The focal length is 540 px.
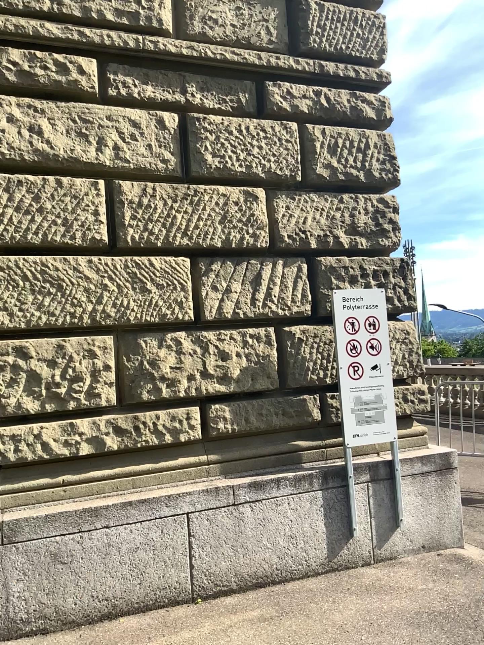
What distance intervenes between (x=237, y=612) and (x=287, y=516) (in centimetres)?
68

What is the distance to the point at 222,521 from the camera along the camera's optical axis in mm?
3402

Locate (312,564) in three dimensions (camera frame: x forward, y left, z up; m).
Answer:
(3.55, -0.47, -1.64)

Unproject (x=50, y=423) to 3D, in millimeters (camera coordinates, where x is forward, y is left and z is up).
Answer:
(3230, 1144, -648)

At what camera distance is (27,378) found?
10.5ft

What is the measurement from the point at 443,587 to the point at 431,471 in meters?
0.86

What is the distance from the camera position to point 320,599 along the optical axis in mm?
3191

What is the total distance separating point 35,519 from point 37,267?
1466mm

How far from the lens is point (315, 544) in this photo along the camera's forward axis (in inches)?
141

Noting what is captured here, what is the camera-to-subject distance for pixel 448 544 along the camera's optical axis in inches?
156

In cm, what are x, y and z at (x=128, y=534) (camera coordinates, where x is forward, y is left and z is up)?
(320, 67, -130)

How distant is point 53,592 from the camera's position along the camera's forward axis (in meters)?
3.02

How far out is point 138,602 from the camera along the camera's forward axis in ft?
10.4

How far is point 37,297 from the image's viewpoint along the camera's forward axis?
3268 mm

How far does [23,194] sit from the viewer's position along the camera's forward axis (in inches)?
130
